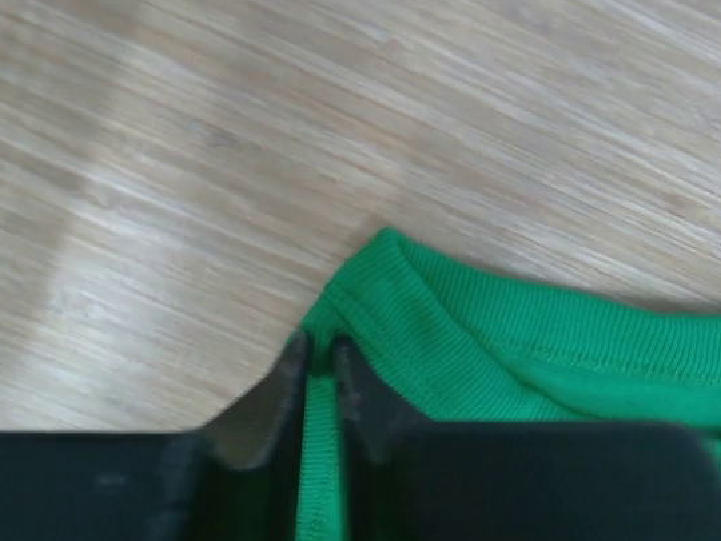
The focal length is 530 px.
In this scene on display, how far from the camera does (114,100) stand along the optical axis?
5.54 inches

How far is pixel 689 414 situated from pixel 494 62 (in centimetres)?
12.0

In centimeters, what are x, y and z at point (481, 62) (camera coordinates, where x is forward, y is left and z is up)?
(14.3, -3.2, 5.6)

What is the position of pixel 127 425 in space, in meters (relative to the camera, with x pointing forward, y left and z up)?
(0.159, 0.073, -0.049)

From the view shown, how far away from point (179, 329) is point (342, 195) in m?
0.063

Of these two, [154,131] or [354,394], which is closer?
[354,394]

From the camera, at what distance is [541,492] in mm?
32

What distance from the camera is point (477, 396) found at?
0.157 meters

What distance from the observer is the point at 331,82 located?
142mm

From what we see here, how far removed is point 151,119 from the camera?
14.2 centimetres

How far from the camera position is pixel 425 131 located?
146 mm

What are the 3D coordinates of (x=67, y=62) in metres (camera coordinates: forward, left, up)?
(0.138, 0.079, 0.056)

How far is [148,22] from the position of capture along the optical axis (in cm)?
13.7

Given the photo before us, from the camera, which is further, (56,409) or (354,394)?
(56,409)

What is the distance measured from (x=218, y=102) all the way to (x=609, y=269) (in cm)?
12.1

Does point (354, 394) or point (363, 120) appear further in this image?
point (363, 120)

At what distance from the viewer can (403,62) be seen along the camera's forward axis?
14.2 centimetres

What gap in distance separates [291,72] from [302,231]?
1.70 inches

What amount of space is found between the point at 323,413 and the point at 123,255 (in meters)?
0.075

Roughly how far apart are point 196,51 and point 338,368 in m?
0.092

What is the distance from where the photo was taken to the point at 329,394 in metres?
0.155
